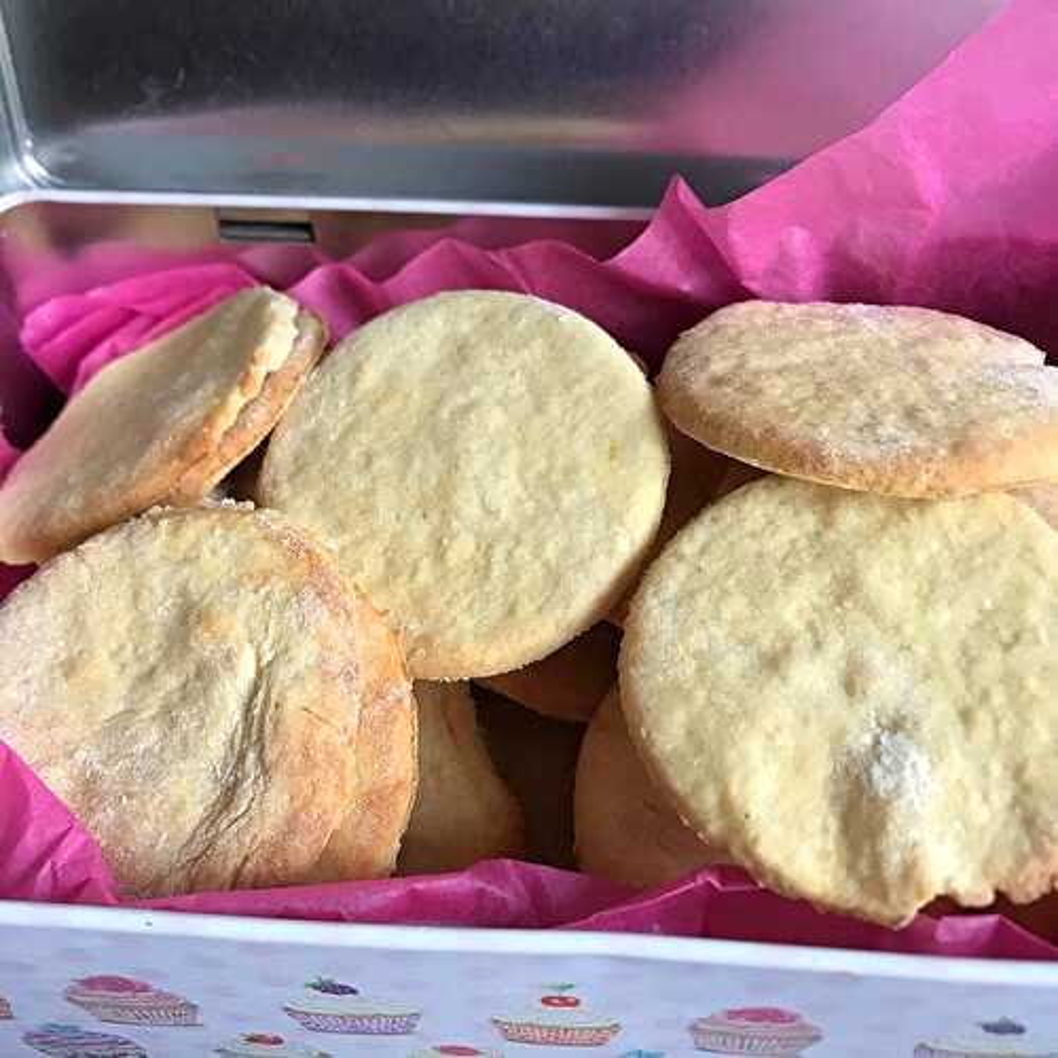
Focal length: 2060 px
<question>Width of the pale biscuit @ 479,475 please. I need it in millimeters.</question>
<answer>~61 mm.</answer>
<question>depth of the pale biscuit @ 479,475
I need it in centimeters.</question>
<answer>~33.3 cm.</answer>
